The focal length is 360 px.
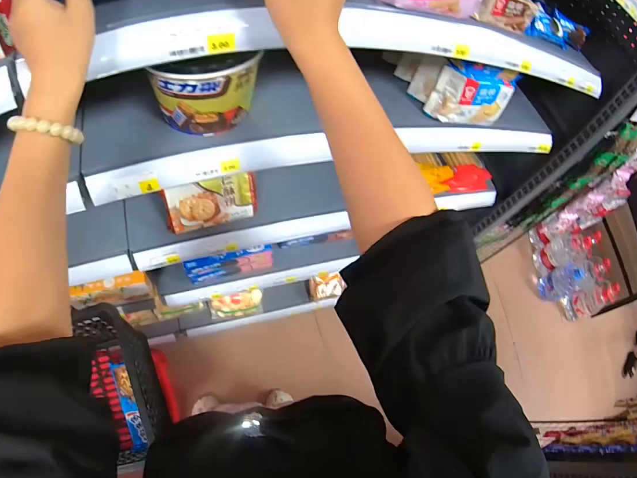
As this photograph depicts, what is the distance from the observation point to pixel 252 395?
1244 mm

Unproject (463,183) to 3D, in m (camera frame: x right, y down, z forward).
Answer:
(0.364, -0.143, 0.838)

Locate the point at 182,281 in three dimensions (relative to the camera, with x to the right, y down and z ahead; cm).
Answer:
(-34.4, 10.5, 86.6)

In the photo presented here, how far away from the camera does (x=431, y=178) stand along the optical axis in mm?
748

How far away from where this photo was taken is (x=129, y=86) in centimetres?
46.9

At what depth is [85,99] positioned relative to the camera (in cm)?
44.2

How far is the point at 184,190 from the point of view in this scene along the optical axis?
59.0cm

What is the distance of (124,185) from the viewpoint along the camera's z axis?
0.407 meters

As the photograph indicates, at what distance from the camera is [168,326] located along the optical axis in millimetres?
1183

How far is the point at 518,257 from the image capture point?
1.902 m

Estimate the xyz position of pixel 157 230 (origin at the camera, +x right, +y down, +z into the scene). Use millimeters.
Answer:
(-310, -21, 650)

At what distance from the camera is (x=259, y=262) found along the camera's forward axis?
2.982 ft
